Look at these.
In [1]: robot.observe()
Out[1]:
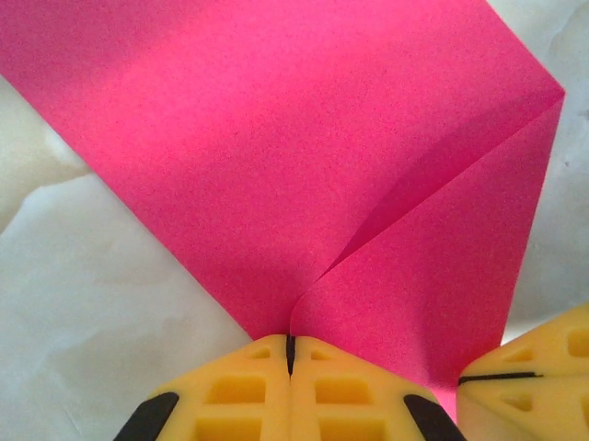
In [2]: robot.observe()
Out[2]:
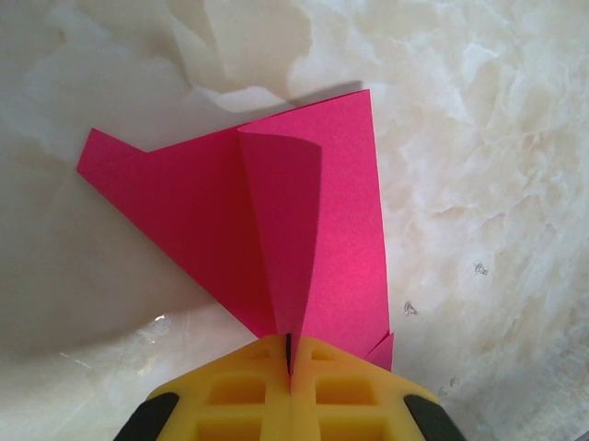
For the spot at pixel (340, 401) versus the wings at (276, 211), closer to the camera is the spot at pixel (340, 401).
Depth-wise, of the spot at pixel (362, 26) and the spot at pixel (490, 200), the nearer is the spot at pixel (362, 26).
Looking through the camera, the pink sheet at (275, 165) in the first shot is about 0.09 metres away.
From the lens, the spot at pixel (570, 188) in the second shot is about 0.22 metres away.
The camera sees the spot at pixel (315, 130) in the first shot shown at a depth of 0.09 metres.
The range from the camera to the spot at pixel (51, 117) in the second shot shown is 0.08 metres.
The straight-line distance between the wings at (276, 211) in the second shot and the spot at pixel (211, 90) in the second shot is 0.04 metres.
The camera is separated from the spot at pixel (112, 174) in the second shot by 0.08 metres.
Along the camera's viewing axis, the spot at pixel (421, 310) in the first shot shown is 0.10 metres out.
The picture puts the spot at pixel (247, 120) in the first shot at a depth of 0.08 metres.
